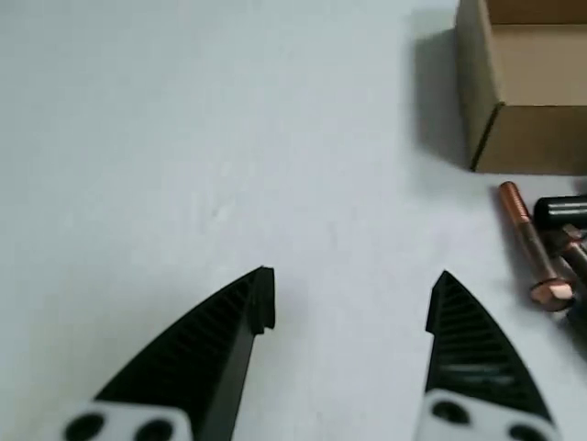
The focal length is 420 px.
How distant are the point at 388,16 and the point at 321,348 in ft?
0.88

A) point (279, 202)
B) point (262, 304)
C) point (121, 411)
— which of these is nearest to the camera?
point (121, 411)

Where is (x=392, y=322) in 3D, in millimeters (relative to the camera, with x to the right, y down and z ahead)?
(51, 52, 202)

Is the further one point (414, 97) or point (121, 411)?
point (414, 97)

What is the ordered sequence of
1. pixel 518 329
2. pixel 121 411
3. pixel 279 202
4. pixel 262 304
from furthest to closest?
1. pixel 279 202
2. pixel 518 329
3. pixel 262 304
4. pixel 121 411

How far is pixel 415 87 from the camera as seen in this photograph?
0.945ft

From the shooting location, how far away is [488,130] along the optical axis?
215mm

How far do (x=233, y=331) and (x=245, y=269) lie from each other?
0.392 feet

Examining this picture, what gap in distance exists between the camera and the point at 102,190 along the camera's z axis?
0.26 metres

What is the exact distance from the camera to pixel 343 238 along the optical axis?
229 mm

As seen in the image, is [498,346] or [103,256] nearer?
[498,346]

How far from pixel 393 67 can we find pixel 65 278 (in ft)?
0.83

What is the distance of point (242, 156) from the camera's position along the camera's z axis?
10.51 inches

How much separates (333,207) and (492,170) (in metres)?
0.09

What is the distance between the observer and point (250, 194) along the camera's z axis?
9.85 inches

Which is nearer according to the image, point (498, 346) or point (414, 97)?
point (498, 346)

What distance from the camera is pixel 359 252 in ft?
0.73

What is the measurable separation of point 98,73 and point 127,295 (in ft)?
0.63

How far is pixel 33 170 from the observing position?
0.28 meters

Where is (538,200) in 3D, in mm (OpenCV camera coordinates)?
(130, -7, 216)

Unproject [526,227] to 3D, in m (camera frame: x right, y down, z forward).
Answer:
(0.120, 0.006, 0.210)

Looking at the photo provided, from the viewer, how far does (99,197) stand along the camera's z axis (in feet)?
0.85

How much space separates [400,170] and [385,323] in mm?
95
